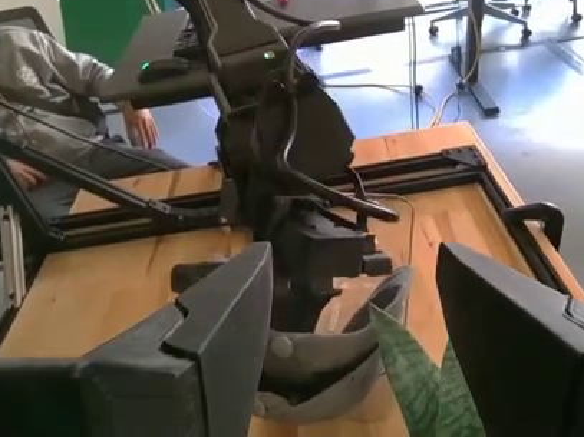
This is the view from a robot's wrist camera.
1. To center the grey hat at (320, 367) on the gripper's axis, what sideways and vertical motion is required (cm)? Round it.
Move 1 centimeter to the left and 22 centimeters down.
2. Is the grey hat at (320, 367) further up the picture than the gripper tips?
No.
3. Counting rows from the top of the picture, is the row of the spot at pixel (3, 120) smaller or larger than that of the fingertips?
The row number is smaller for the spot at pixel (3, 120).
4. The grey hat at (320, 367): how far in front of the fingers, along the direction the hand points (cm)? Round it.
That'd be 20 centimeters.
